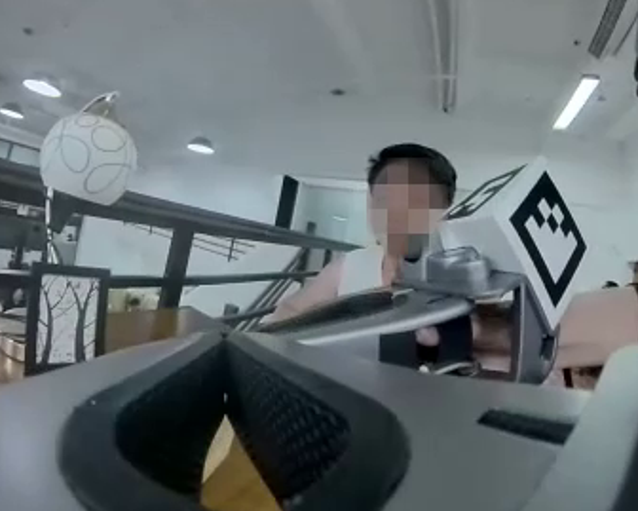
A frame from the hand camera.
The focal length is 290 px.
A straight line from the surface at (185, 69) to the surface at (352, 350) would be four hundred sixty-five centimetres long.
A straight line from the surface at (95, 151) to the surface at (162, 109) would be five hundred forty-seven centimetres long.
A straight line from the surface at (78, 105) to the surface at (31, 356) would be six hundred twenty centimetres long.
In camera coordinates, the surface at (192, 40) has a depth of two hundred seventy-eight centimetres.
Relative to the camera, the surface at (31, 356) sits at a depth of twenty-four centimetres.
The range from the camera to the surface at (162, 109) is four hundred thirty-one centimetres.
